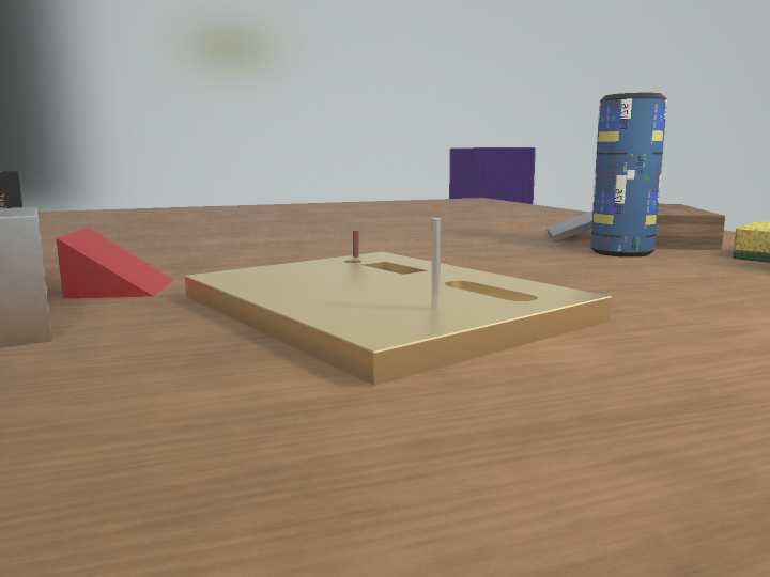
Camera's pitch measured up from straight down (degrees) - 78°
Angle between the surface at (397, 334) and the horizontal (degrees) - 0°
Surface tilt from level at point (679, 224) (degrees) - 90°
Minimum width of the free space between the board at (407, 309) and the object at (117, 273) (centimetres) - 2.1 cm
